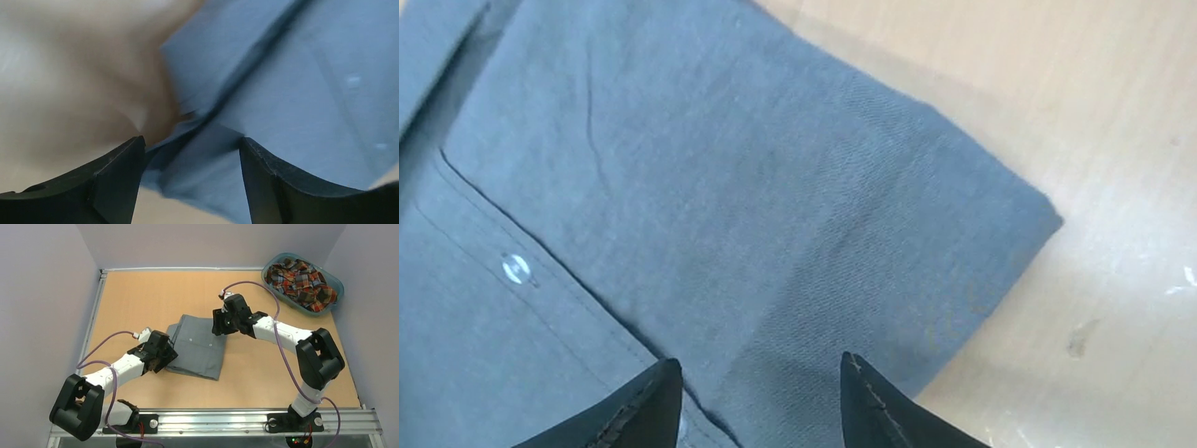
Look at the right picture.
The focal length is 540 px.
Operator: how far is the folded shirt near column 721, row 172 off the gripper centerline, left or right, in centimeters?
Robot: left by 1.4
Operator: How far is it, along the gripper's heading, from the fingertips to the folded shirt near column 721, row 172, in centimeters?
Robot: 7.4
